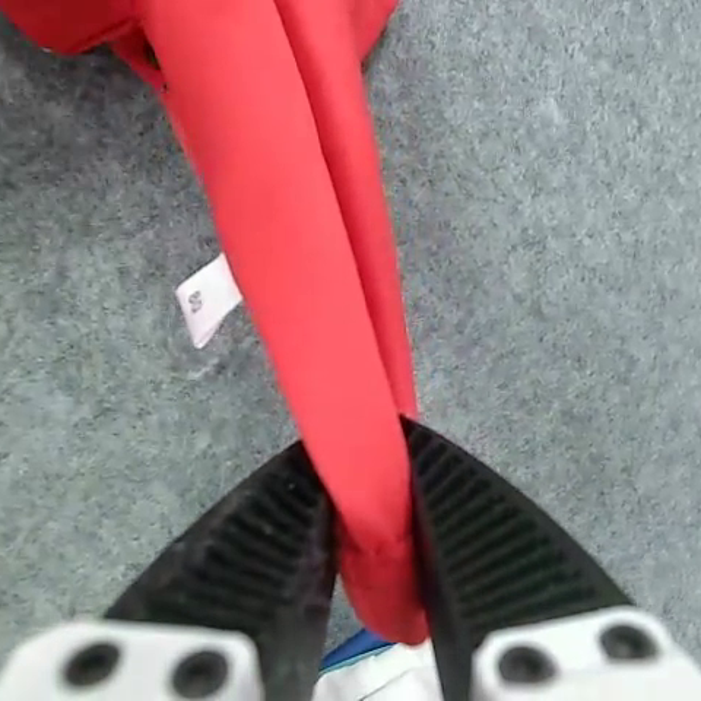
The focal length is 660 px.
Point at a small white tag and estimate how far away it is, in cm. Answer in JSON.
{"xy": [206, 300], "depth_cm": 24.9}
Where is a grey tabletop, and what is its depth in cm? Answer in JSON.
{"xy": [625, 291], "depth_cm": 32.2}
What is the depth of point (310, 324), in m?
0.112
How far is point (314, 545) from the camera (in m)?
0.102
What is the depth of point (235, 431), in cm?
26.3
